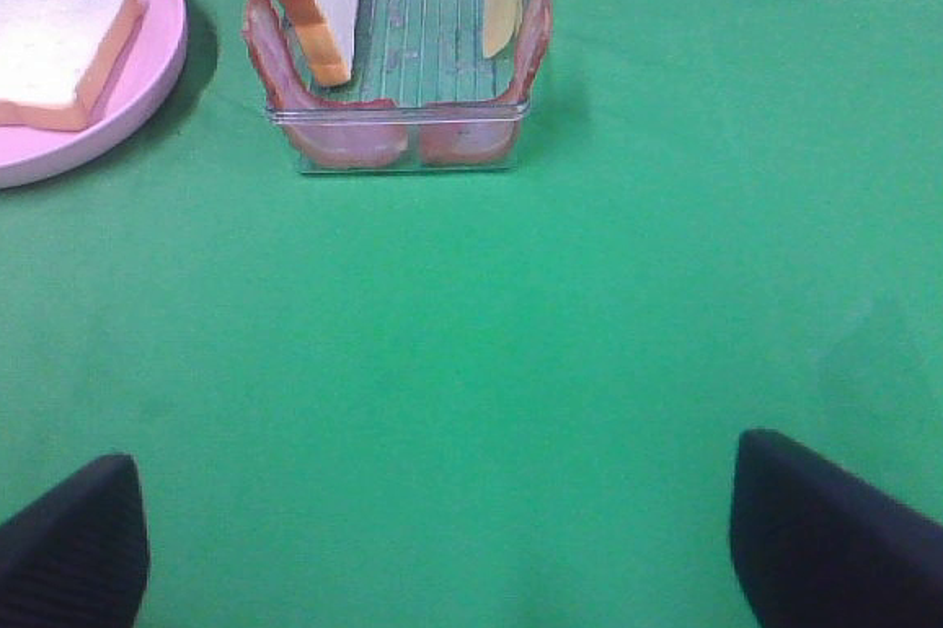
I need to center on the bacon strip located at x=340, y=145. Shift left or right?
Left.
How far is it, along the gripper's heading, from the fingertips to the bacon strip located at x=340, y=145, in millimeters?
317 mm.
